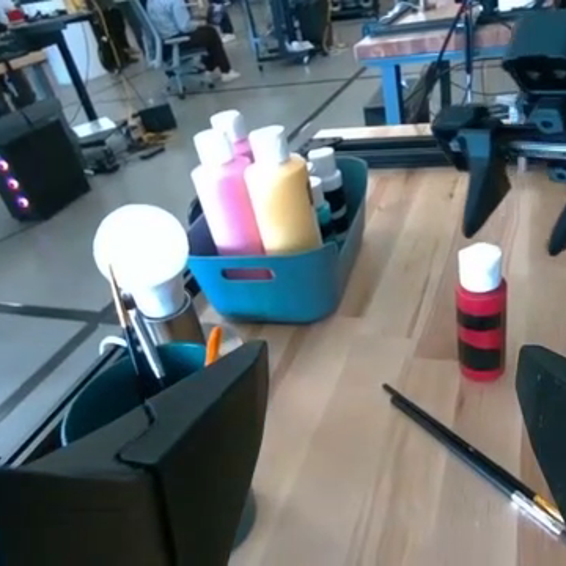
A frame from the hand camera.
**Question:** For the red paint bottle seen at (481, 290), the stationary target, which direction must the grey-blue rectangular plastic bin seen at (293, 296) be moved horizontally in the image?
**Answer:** Right

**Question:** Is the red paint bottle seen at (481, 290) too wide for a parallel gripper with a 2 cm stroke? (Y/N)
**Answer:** Y

